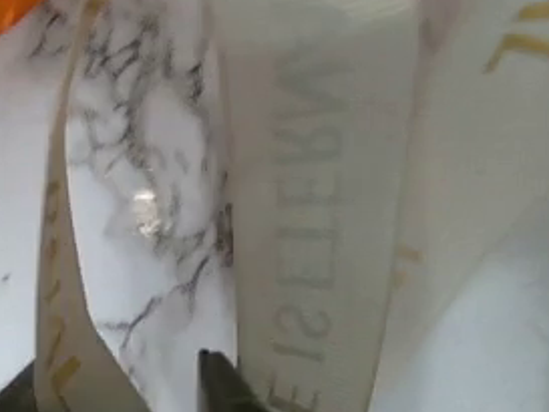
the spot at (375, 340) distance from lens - 0.16 m
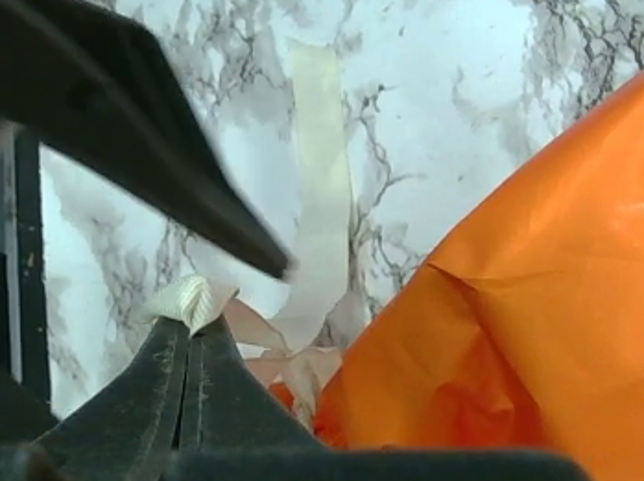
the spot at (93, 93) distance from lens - 0.14 m
